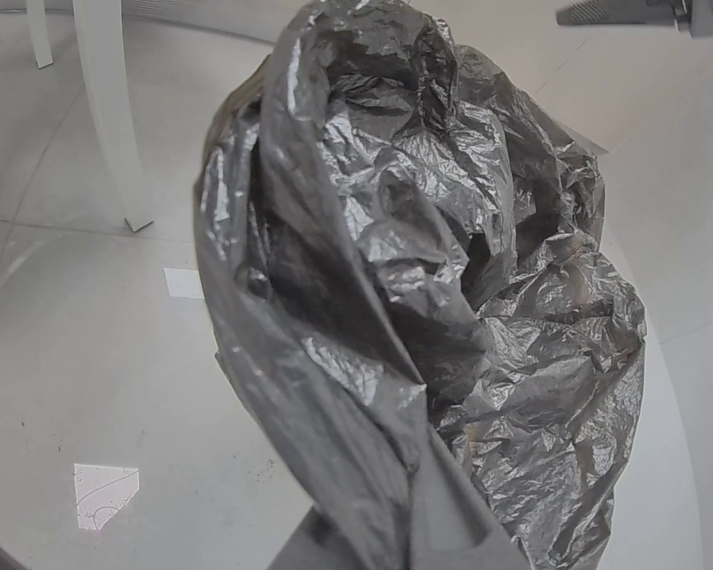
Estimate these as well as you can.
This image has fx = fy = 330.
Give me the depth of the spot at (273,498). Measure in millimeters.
285 mm

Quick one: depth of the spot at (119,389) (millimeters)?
272 mm

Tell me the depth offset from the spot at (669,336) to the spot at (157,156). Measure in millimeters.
-281 mm

